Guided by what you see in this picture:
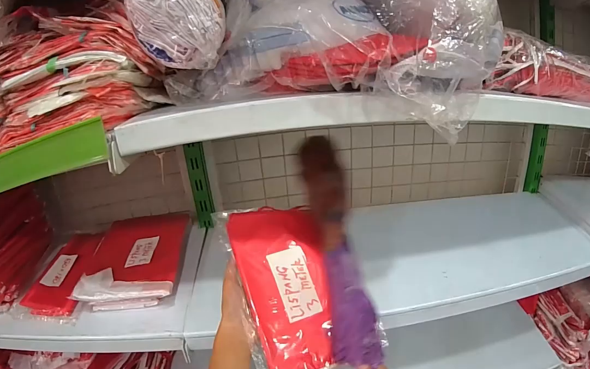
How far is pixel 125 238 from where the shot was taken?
2.028ft

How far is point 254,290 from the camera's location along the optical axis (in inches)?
17.00

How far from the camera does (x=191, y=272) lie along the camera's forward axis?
0.581m

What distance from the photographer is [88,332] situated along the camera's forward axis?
431mm

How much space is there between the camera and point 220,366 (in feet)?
1.189

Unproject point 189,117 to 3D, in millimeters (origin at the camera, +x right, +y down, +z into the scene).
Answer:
(-101, -67, 310)

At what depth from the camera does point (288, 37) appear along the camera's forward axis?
0.300 metres

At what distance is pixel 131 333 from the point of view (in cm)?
43.9

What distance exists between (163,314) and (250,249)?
18.6 cm

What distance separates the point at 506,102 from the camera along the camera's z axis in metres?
0.337

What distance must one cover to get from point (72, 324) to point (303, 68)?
534 millimetres

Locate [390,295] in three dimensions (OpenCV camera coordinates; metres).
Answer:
(0.149, 0.170, 0.485)

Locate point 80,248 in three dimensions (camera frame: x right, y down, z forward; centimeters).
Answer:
(-47.0, 12.4, 61.6)

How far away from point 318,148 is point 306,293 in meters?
0.216

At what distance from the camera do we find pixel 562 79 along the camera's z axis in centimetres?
36.7

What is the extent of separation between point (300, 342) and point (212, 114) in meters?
0.307

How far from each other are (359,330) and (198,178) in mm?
468

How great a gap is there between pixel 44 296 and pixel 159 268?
26.7 cm
